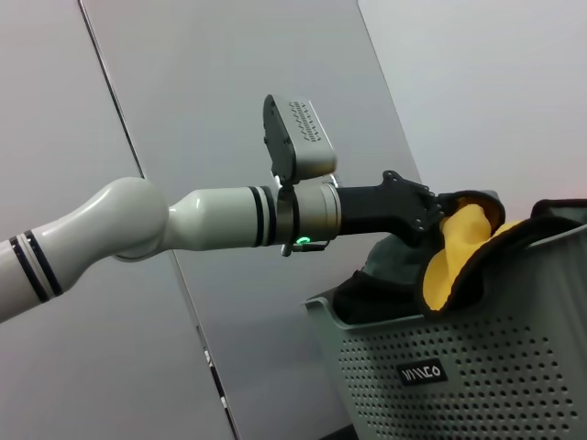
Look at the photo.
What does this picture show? A white and black robot arm is reaching to the rim of a grey perforated basket and gripping a piece of yellow and black fabric.
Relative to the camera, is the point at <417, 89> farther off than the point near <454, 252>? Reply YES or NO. YES.
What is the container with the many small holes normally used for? Holding laundry or other household items.
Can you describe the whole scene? A white robot arm with black bands and a small green light extends from the left towards a grey basket at the lower right. Its black gripper is at some yellow and black fabric at the basket's rim, with more dark fabric inside. Behind them are plain pale grey panels and a lighter wall, and the view is tilted.
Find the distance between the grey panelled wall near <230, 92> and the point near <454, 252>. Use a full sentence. The 3D distance between the grey panelled wall near <230, 92> and the point near <454, 252> comes to 440 millimeters.
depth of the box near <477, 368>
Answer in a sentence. The distance from the camera to the box near <477, 368> comes out to 481 millimeters.
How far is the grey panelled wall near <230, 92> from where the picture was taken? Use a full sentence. In this image, the depth of the grey panelled wall near <230, 92> is roughly 775 millimeters.
